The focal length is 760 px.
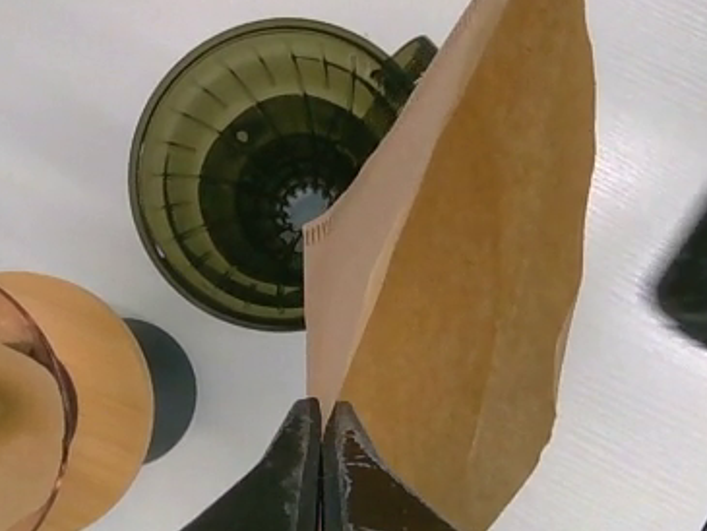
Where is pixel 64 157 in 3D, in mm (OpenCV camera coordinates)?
(-182, -67, 477)

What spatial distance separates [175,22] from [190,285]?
0.276m

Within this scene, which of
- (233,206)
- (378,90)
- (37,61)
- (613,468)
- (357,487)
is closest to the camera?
(357,487)

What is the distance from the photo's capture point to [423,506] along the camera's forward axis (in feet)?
0.297

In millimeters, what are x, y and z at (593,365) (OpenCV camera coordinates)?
(141, 59, 446)

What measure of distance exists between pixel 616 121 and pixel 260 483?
416 mm

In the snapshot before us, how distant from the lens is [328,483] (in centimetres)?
10.0

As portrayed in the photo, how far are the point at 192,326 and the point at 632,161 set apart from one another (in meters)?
0.281

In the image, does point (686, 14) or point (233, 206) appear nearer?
point (233, 206)

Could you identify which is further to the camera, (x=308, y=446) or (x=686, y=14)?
(x=686, y=14)

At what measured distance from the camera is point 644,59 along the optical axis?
0.464m

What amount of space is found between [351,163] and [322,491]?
8.89 inches

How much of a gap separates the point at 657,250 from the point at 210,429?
28.7 cm

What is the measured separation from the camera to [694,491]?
43.5cm

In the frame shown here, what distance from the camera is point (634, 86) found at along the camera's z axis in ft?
1.517

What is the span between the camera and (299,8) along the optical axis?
47.9cm

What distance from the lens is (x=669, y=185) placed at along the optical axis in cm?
45.5

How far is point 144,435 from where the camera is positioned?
0.317m

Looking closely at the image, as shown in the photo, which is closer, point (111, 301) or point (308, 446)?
point (308, 446)

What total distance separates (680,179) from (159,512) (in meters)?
0.370

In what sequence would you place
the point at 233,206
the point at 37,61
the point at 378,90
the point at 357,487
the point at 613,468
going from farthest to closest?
the point at 37,61 → the point at 613,468 → the point at 233,206 → the point at 378,90 → the point at 357,487

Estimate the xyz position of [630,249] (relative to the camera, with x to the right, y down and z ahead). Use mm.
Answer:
(163, -9, 452)

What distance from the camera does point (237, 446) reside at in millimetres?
451
